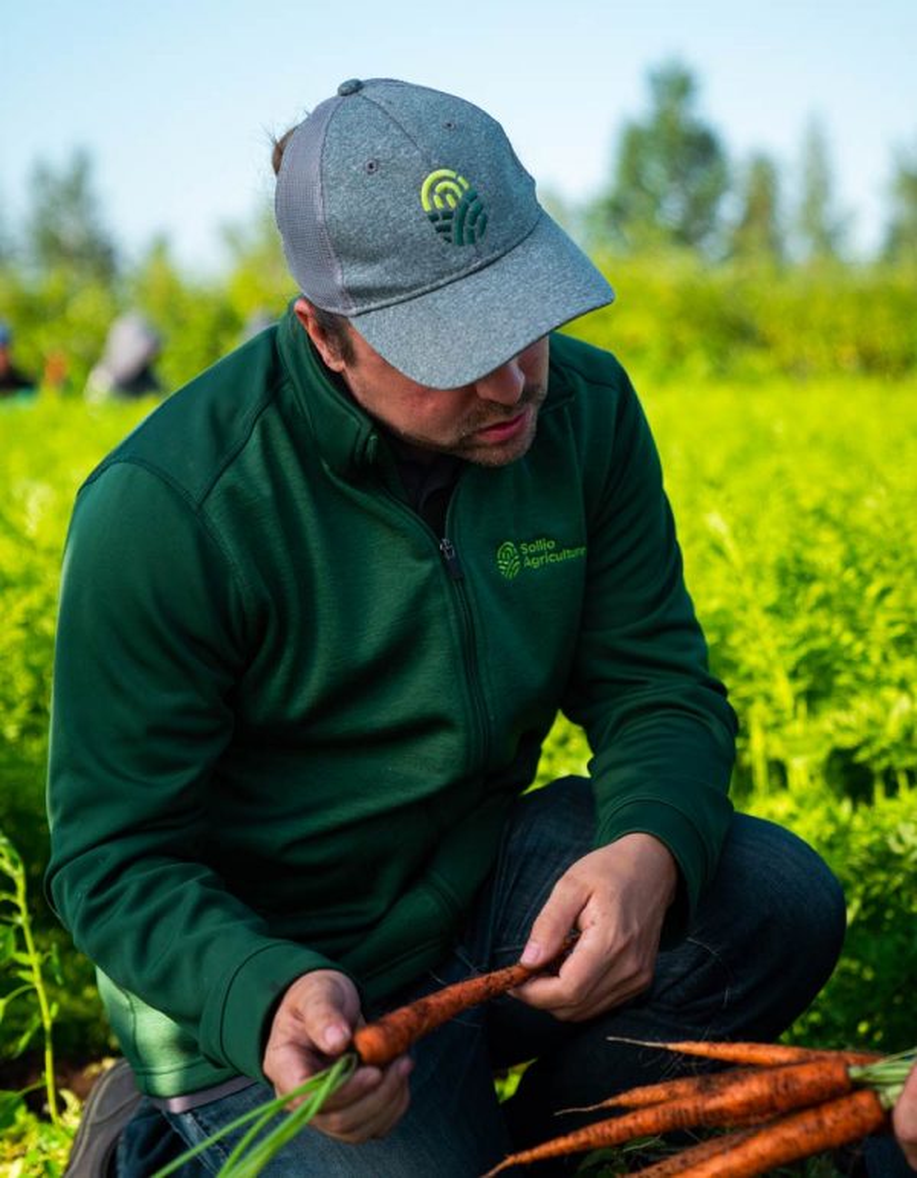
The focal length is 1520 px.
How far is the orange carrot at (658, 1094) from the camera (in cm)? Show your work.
Edge pixels: (562, 1112), (754, 1073)
Physical size ≈ 26.2 cm
Size in the image = √((754 − 562)² + (1112 − 1073)²) = 196 px
Depth = focal length × physical size / size in the image = 1520 × 26.2 / 196 = 203.2 cm
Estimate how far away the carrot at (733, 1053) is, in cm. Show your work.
Edge pixels: (633, 1046), (881, 1055)
Physical size ≈ 33.0 cm
Size in the image = √((881 − 633)² + (1055 − 1046)²) = 248 px
Depth = focal length × physical size / size in the image = 1520 × 33.0 / 248 = 202.3 cm
